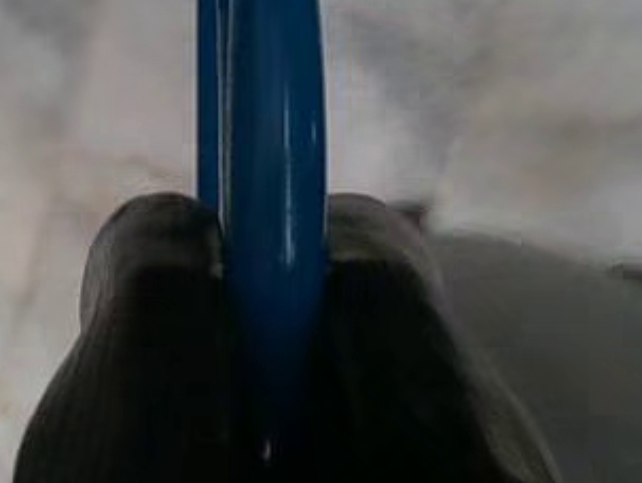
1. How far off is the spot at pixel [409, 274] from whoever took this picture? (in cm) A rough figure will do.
approx. 8 centimeters
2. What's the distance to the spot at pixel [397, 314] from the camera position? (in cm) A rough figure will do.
approx. 7 centimeters
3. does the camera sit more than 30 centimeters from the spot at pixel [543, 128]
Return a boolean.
true
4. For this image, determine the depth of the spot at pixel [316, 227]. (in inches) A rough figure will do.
approx. 3 inches
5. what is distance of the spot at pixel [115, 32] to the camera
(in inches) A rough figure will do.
approx. 24 inches
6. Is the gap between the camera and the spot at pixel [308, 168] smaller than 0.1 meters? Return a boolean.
true
